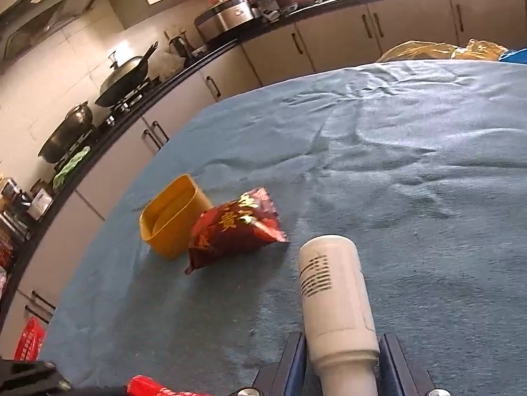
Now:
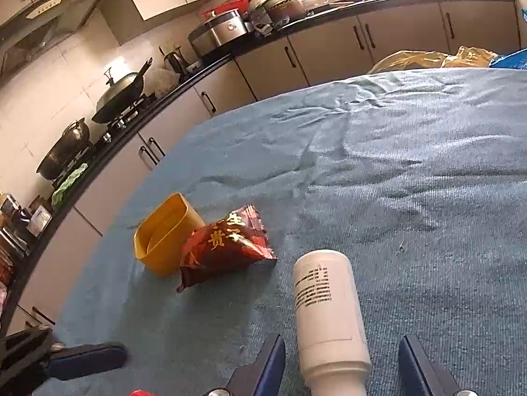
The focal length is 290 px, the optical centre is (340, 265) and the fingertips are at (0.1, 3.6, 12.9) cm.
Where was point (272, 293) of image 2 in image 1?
[285, 276]
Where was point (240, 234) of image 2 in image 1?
[253, 216]
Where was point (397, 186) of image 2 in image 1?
[411, 173]
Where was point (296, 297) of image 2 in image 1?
[302, 286]
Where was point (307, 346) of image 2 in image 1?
[315, 335]
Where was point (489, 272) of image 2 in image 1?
[503, 262]
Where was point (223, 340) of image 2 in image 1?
[232, 324]
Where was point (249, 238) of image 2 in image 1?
[261, 221]
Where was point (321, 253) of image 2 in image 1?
[326, 240]
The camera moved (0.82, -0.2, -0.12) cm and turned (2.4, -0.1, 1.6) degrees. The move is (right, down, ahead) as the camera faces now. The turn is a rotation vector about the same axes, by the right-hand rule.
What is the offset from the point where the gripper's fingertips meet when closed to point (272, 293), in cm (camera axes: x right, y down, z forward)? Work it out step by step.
In image 1: (285, 276)
Lens distortion: small
With the camera's turn undone = (285, 276) rotated by (-2.4, 0.1, -1.6) degrees = (286, 290)
Disparity in x = 286 − 272 = 14 px
Pixels from centre = 286 − 340 = -54 px
Depth = (focal length × move right − pixels from centre × move ahead) / disparity = (290 × 0.82 − (-54) × (-0.12)) / 14 = (237.8 − 6.48) / 14 = 231.32 / 14 = 16.5 cm
Right of the camera = (x − centre x) × depth / focal length = (272 − 340) × 16.5 / 290 = -3.9 cm
Down from the camera = (y − centre y) × depth / focal length = (293 − 265) × 16.5 / 290 = 1.6 cm
From the fingertips = (right, down, depth) − fingertips = (-3.9, 1.6, 16.5) − (0.1, 3.6, 12.9) = (-4.0, -2.0, 3.6) cm
Is that point where the fingertips would close? no
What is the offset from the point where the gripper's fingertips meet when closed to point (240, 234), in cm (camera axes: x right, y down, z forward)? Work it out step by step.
In image 1: (253, 216)
Lens distortion: small
With the camera's turn undone = (253, 216) rotated by (-2.4, 0.1, -1.6) degrees = (253, 231)
Disparity in x = 253 − 240 = 13 px
Pixels from centre = 253 − 340 = -87 px
Depth = (focal length × move right − pixels from centre × move ahead) / disparity = (290 × 0.82 − (-87) × (-0.12)) / 13 = (237.8 − 10.44) / 13 = 227.36 / 13 = 17.5 cm
Right of the camera ≈ -6.3 cm
Down from the camera ≈ -1.9 cm
From the fingertips = (right, down, depth) − fingertips = (-6.3, -1.9, 17.5) − (0.1, 3.6, 12.9) = (-6.4, -5.5, 4.6) cm
Is that point where the fingertips would close? no
